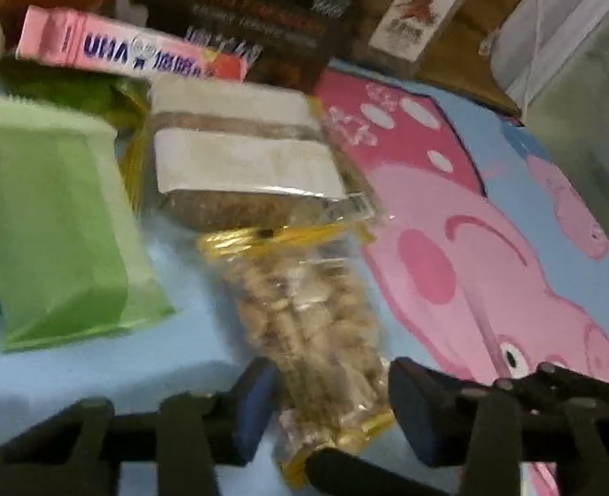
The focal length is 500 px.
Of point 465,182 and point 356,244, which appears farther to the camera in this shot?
point 465,182

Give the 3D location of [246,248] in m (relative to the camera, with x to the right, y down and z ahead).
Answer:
(-0.022, 0.000, 0.185)

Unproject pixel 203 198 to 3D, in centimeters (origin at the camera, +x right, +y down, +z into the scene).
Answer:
(-3.7, -1.8, 17.8)

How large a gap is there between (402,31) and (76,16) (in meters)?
0.299

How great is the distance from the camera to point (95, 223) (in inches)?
5.41

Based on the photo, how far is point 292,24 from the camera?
272mm

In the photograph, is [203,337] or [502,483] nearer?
[502,483]

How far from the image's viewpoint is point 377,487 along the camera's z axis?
13.5 centimetres

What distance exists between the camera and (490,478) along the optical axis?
6.5 cm

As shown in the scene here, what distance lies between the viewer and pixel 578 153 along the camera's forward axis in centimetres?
59.5

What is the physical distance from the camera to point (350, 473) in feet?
0.458

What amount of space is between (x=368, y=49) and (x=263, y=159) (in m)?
0.254

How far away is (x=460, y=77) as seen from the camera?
21.31 inches

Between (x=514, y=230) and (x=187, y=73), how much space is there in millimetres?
258

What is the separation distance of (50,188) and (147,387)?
67mm

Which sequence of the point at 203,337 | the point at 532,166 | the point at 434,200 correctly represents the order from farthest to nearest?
the point at 532,166, the point at 434,200, the point at 203,337

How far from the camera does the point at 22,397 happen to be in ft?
0.398

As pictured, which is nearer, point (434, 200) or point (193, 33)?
point (193, 33)

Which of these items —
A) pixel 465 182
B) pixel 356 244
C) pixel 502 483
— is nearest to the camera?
pixel 502 483

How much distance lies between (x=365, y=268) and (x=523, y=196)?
0.241 m

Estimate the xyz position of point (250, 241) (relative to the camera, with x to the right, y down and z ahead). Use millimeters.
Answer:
(-20, -3, 188)

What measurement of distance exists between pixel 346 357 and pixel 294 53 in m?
0.200

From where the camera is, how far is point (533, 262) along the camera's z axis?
0.331m
